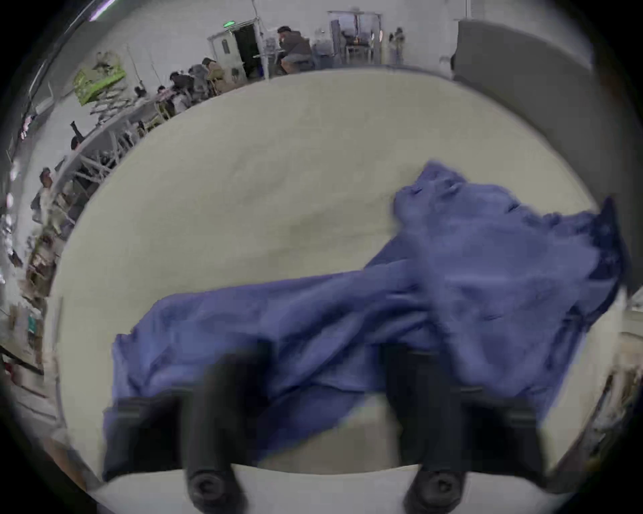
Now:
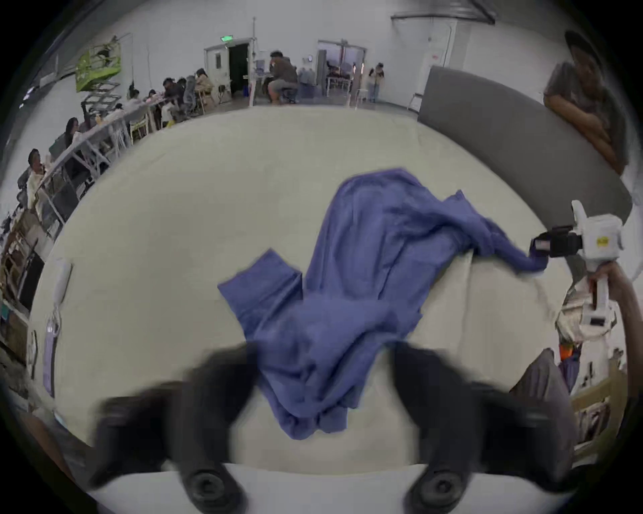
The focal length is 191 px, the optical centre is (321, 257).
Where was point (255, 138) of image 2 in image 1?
[245, 111]
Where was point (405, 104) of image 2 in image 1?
[433, 66]
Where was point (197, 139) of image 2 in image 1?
[183, 127]
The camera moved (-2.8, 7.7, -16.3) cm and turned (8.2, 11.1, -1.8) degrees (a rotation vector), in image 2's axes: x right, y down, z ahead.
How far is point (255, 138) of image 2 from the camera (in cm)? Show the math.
Match in image 1: (245, 111)
Lens distortion: too large to triangulate
Depth ≈ 51.5 cm
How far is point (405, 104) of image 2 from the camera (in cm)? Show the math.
Match in image 1: (433, 66)
Lens distortion: too large to triangulate
Depth ≈ 557.0 cm
